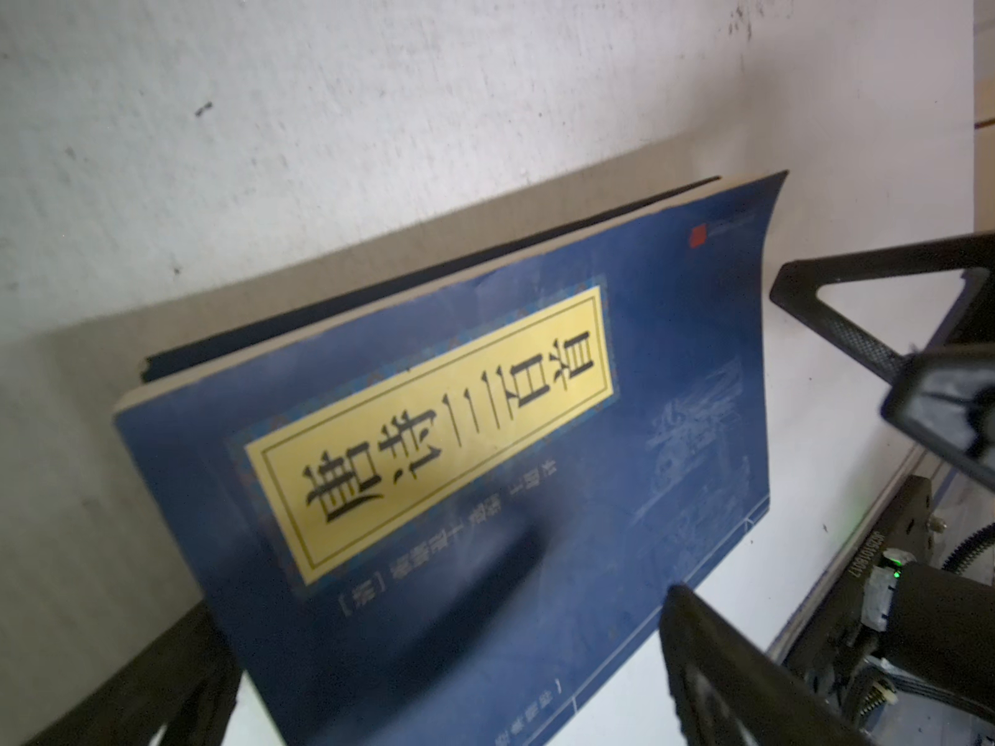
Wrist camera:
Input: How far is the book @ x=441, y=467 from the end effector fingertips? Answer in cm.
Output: My estimate: 3.2 cm.
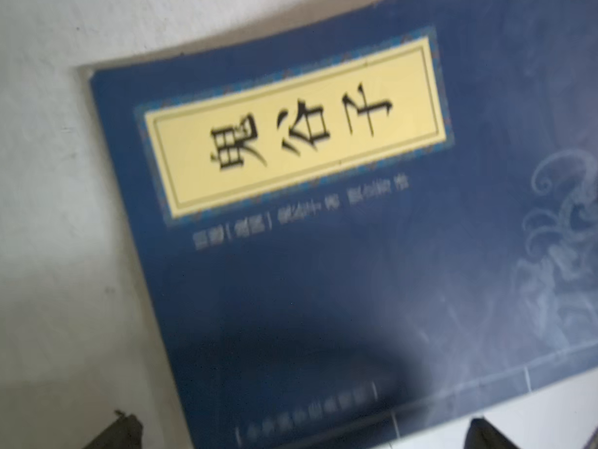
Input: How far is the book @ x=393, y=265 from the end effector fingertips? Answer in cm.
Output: My estimate: 5.6 cm.
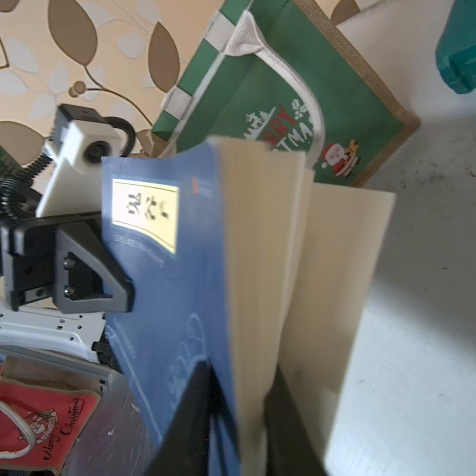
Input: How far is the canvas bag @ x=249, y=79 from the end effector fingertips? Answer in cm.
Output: My estimate: 27.2 cm.
